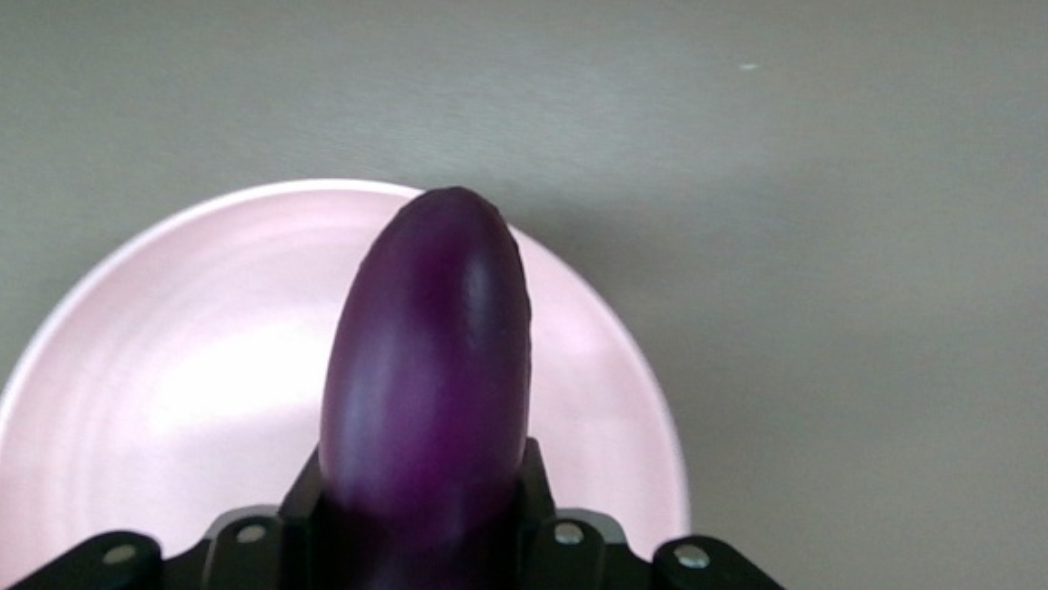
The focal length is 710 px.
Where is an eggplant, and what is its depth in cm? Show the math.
Position in the image: (426, 386)
Edge pixels: (323, 407), (526, 420)
Size in pixels = √((526 - 323)² + (420 - 407)²) = 203 px
Actual size ≈ 3.6 cm
Distance = focal length × actual size / size in pixels = 710 × 3.6 / 203 = 12.6 cm
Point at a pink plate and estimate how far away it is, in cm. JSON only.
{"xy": [161, 405], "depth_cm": 21.1}
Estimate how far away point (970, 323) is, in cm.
22.6
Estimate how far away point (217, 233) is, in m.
0.20
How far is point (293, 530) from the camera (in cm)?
12.0
